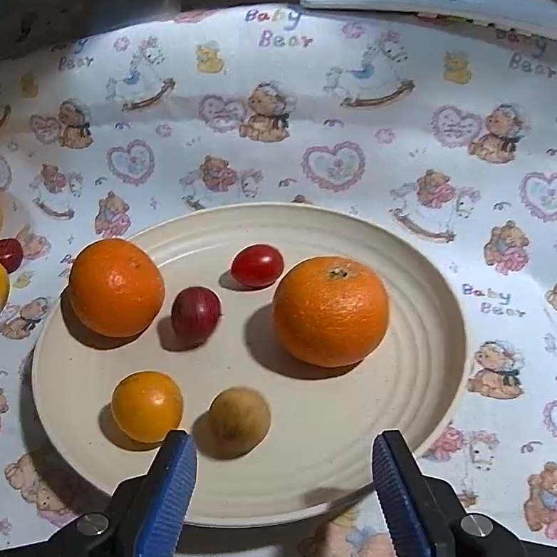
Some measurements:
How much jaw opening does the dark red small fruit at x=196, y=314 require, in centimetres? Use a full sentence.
The dark red small fruit at x=196, y=314 has a width of 2.3 centimetres.

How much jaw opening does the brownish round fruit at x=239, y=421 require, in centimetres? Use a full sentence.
The brownish round fruit at x=239, y=421 has a width of 2.3 centimetres.

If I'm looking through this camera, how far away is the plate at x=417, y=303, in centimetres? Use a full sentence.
From the lens, the plate at x=417, y=303 is about 21.0 centimetres away.

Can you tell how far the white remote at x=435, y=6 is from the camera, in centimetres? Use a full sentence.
The camera sees the white remote at x=435, y=6 at a depth of 15.9 centimetres.

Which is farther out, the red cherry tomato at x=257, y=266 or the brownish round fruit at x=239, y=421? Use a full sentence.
As for the red cherry tomato at x=257, y=266 and the brownish round fruit at x=239, y=421, the farther away is the red cherry tomato.

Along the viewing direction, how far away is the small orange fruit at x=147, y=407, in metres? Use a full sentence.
The range from the camera to the small orange fruit at x=147, y=407 is 0.153 metres.

